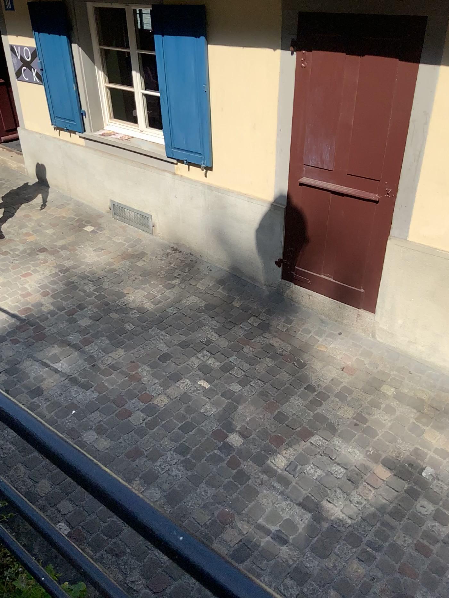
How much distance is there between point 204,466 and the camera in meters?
3.20

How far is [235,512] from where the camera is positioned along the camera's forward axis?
2.95m

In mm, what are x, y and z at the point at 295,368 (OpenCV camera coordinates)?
(553, 543, 3982)

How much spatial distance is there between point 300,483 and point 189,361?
51.8 inches

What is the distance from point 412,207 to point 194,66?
2108mm

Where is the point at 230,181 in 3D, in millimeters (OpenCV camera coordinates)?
(54, -1032, 4480)

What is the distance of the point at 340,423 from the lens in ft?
11.6

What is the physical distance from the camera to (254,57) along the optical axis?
379 cm

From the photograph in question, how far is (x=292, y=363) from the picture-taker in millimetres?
4025

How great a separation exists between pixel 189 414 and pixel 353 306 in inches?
64.1

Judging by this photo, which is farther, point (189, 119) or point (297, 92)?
point (189, 119)

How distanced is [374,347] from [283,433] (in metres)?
1.19

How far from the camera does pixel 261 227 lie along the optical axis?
14.6 feet

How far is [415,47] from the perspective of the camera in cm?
305

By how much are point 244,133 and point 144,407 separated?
7.52 ft

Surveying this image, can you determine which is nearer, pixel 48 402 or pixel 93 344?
pixel 48 402

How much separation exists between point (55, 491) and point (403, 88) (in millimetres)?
3234

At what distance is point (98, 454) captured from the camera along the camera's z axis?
3.17 meters

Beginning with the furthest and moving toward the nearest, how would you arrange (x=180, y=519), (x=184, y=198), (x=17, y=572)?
(x=184, y=198) > (x=180, y=519) > (x=17, y=572)

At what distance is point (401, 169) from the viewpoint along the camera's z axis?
343 cm

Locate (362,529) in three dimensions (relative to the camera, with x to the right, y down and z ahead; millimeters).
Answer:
(782, 1305, 2898)

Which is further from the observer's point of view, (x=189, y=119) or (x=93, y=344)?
(x=189, y=119)

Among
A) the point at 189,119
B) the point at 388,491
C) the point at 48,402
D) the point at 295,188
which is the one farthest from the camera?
the point at 189,119
